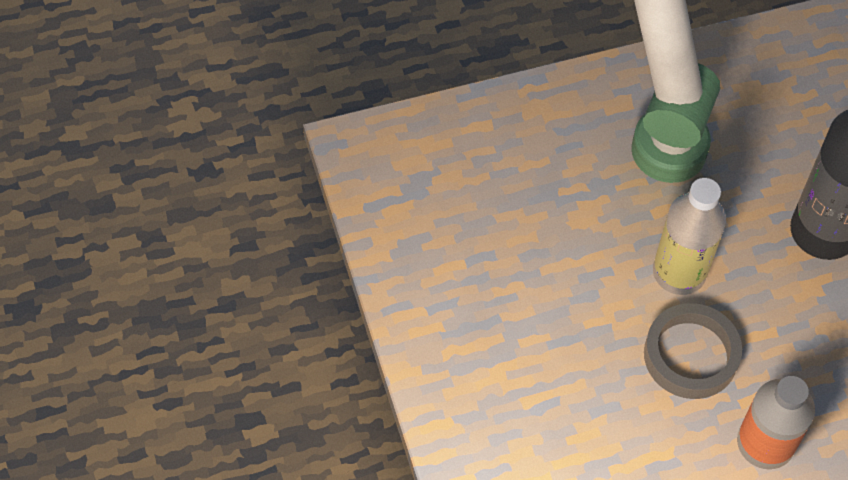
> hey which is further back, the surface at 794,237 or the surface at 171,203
the surface at 171,203
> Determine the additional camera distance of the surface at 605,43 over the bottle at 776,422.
1.1 metres
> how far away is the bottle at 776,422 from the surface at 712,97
0.4 metres
